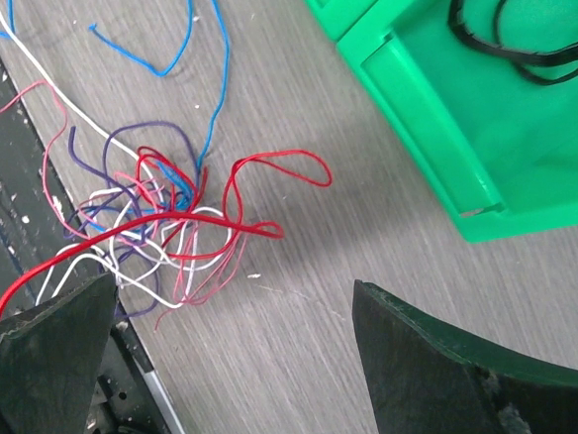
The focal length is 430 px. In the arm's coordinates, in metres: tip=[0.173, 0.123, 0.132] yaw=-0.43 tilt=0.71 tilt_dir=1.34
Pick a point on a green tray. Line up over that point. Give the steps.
Green tray: pixel (532, 154)
Going straight down, the gripper lands at: (268, 229)
Gap right in the picture ≈ 0.143 m
Gap up in the picture ≈ 0.047 m
Picture right, in the arm's axes = (cos(yaw), sin(yaw)) = (cos(-0.43), sin(-0.43)) = (0.909, -0.417)
Picture up, in the arm's axes = (-sin(yaw), cos(yaw)) = (0.417, 0.909)
Move = gap right * picture right + gap up * picture up = 0.143 * (0.909, -0.417) + 0.047 * (0.417, 0.909) = (0.150, -0.017) m
New position = tip + move = (0.173, 0.123) + (0.150, -0.017) = (0.323, 0.106) m
Length of the move = sqrt(0.150^2 + (-0.017)^2) = 0.151 m
Lined up before the move (within 0.02 m)? 0.151 >= 0.02, so no
